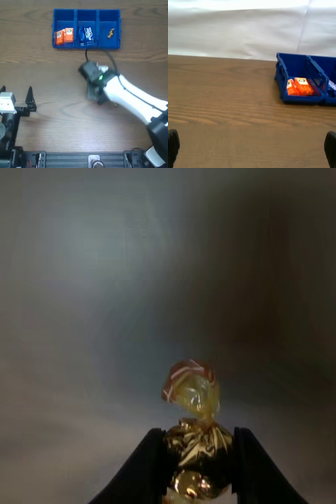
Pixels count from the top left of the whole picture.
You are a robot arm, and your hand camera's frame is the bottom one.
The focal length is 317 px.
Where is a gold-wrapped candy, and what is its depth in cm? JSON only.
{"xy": [201, 444], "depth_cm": 8.5}
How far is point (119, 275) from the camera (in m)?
0.13
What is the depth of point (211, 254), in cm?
12.5
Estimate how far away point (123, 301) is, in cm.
13.0
